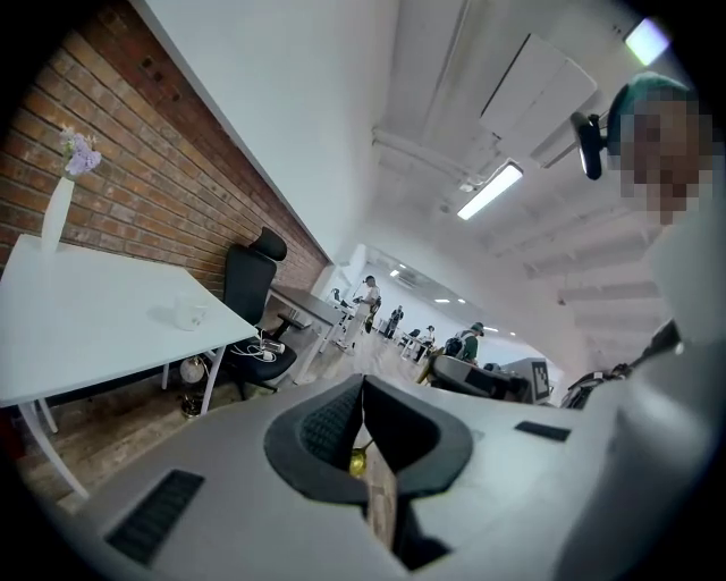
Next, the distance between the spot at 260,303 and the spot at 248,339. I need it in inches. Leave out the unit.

12.8

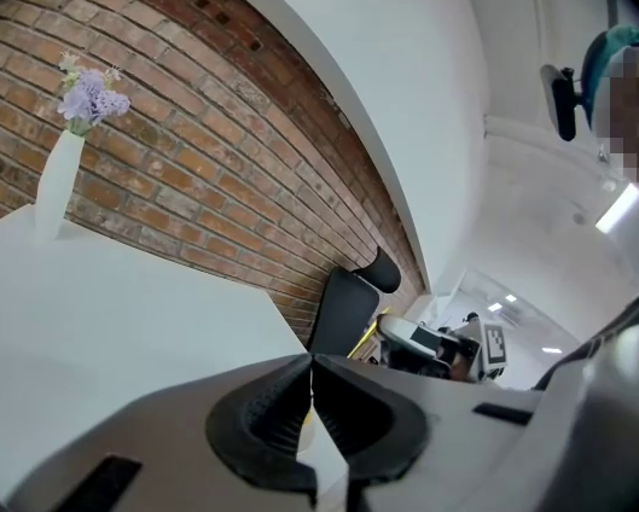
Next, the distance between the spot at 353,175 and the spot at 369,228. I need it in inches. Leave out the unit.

13.1

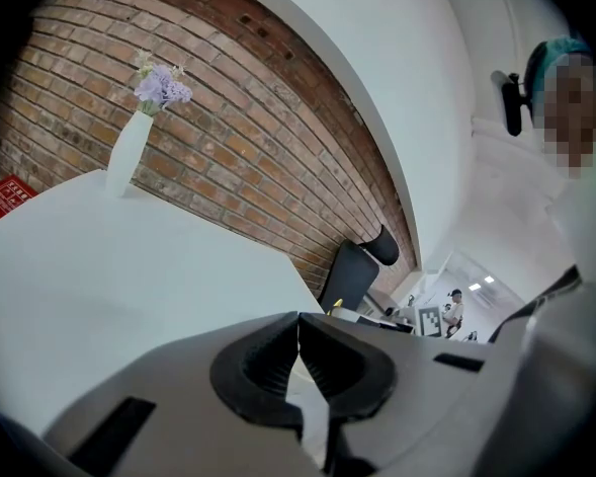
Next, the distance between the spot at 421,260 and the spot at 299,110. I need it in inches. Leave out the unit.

89.9

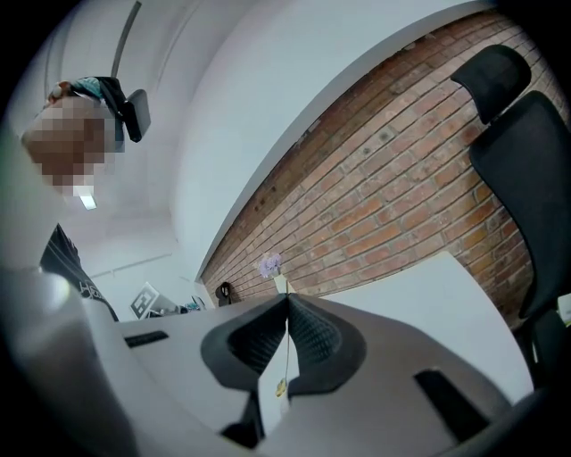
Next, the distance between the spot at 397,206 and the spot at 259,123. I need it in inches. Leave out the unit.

26.5

